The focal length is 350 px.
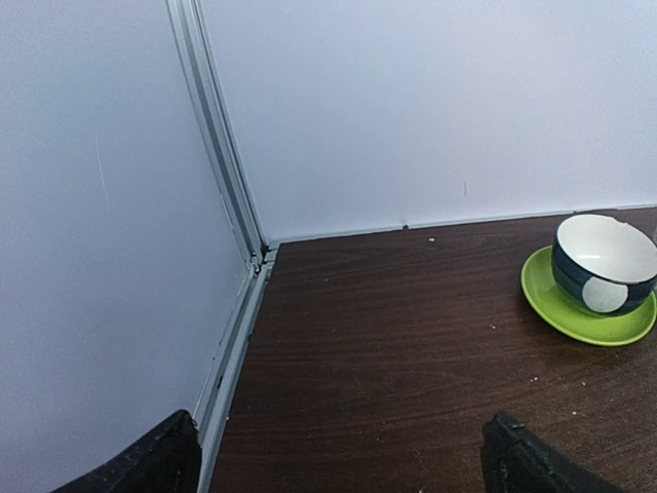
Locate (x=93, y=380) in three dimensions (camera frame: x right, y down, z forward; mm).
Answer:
(-162, 82, 181)

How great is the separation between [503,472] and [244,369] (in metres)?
0.266

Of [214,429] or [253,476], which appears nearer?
[253,476]

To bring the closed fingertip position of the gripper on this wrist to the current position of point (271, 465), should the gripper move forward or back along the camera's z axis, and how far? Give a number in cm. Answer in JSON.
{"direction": "forward", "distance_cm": 12.6}

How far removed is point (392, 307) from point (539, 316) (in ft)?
0.481

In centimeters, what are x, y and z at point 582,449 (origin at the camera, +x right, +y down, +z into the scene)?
(17.4, 13.6, 17.6)

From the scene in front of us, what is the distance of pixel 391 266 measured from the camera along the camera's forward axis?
0.396 meters

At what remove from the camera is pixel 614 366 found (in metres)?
0.220

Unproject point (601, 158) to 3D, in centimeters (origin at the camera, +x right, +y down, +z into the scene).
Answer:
(39.5, -14.7, 40.0)

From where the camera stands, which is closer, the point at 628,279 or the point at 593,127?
the point at 628,279

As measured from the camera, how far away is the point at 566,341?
25.7cm

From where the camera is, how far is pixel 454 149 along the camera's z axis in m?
0.422

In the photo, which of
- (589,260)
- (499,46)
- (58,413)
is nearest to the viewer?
(58,413)

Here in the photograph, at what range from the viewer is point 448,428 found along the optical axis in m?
0.221

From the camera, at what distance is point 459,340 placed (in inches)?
11.32

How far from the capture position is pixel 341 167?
1.462 feet

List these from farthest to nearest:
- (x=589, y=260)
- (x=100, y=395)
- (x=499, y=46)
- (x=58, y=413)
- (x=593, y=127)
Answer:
(x=593, y=127) > (x=499, y=46) > (x=589, y=260) > (x=100, y=395) > (x=58, y=413)

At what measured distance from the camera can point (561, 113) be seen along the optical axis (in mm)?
376

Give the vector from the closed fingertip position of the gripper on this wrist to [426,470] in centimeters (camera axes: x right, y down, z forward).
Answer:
(5.9, 9.1, 10.5)

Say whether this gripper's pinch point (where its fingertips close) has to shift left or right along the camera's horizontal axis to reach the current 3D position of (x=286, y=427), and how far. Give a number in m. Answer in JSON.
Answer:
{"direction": "left", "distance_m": 0.040}

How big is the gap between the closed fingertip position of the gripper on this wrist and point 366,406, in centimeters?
17.2

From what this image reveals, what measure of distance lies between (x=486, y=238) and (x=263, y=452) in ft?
1.139

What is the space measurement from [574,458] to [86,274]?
0.360 m

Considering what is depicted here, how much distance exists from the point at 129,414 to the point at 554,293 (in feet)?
1.269

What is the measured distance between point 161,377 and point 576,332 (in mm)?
361

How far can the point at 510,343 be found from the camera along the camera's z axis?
10.70 inches

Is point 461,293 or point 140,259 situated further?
point 461,293
